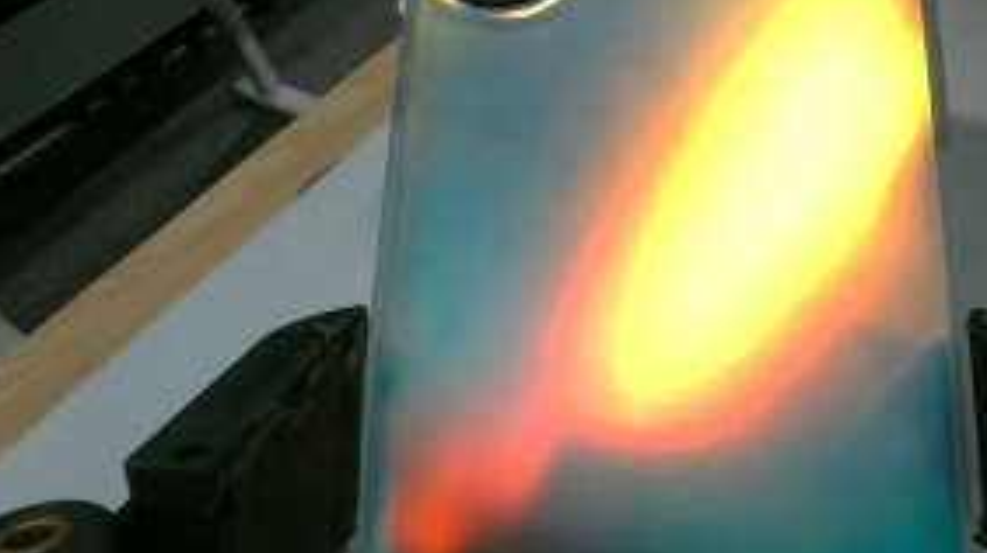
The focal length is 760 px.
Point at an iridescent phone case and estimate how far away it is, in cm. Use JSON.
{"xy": [659, 547], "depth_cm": 7.9}
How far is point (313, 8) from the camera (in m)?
2.05
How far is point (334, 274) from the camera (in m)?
0.35
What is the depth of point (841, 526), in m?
0.08
